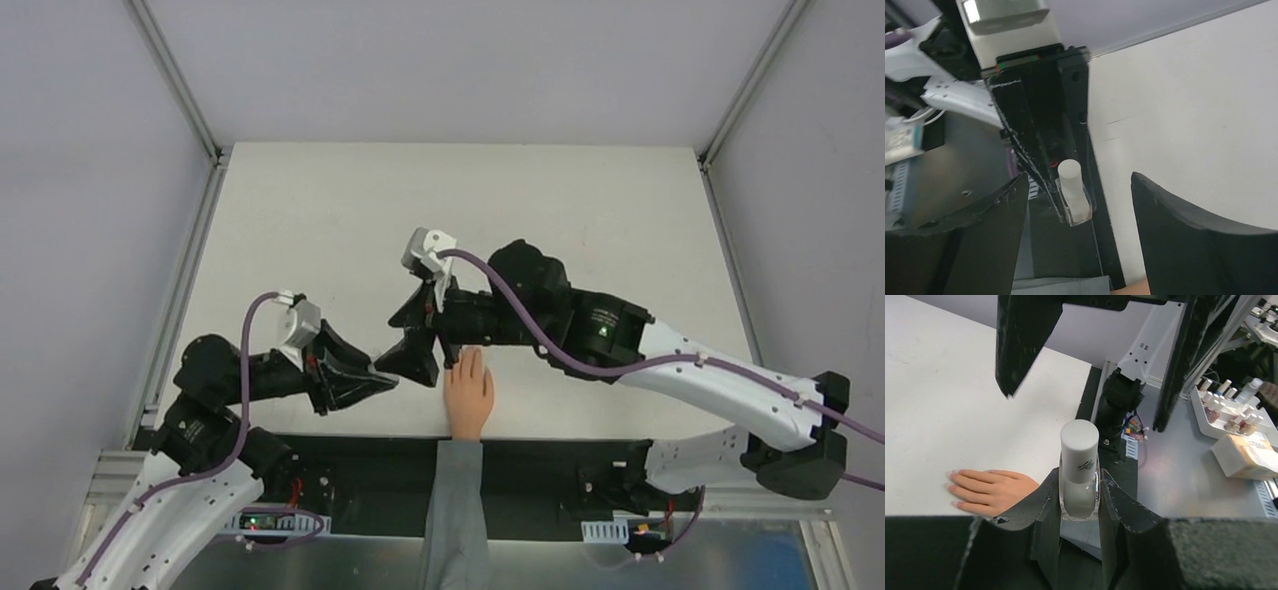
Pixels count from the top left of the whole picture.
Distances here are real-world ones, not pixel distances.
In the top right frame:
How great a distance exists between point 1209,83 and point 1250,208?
0.277 meters

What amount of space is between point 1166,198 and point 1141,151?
41.4 centimetres

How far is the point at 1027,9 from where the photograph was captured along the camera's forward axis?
0.126 metres

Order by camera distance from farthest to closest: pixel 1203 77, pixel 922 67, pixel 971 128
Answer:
pixel 971 128 → pixel 1203 77 → pixel 922 67

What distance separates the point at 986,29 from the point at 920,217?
0.587 metres

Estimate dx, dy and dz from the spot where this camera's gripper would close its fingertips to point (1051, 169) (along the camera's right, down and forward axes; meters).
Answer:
(-0.024, -0.003, 0.043)

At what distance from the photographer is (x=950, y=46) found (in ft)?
0.813

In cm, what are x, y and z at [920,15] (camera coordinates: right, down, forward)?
(-36.1, -30.3, 53.1)

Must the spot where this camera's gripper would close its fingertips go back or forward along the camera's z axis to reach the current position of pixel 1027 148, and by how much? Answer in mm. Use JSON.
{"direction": "forward", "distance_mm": 34}

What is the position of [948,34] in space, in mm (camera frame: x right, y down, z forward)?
(-139, -120, 247)

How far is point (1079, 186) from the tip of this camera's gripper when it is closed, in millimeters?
21

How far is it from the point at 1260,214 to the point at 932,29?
1.838ft

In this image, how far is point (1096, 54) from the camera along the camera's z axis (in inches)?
26.32

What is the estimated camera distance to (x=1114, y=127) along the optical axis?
546 mm

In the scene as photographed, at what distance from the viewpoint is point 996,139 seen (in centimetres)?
60.7

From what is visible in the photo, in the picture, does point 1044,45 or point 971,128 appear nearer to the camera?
point 1044,45

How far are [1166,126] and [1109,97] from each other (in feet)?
0.503

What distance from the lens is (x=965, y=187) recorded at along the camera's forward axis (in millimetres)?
570

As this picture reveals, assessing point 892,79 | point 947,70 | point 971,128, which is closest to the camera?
point 947,70

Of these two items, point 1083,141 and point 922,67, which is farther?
point 922,67

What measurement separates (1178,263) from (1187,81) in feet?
1.812

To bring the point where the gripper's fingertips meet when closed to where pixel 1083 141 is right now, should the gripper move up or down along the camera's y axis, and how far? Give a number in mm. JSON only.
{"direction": "up", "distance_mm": 25}

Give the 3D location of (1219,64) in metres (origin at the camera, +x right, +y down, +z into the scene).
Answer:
(0.316, -0.199, 0.548)

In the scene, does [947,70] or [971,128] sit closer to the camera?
[947,70]

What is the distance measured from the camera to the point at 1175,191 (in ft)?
1.493

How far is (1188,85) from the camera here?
0.544 meters

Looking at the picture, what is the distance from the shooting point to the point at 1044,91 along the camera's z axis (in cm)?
18.4
